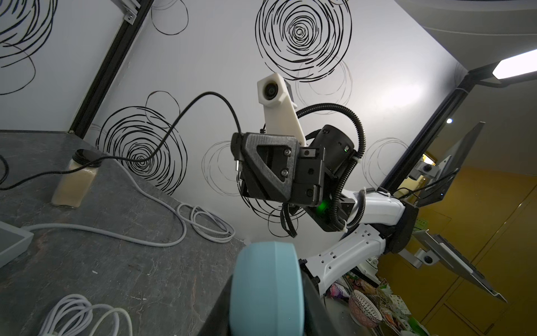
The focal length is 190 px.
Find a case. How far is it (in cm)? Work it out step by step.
Position in the image: (267, 290)
Edge pixels: (231, 288), (302, 288)
Apparent size = 302 - 231 = 71 px
True size ~ 2.6 cm
Distance = focal length * true size / apparent size = 190 * 2.6 / 71 = 7.0 cm
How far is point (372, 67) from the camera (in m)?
0.65
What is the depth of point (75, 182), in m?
0.36
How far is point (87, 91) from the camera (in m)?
0.59
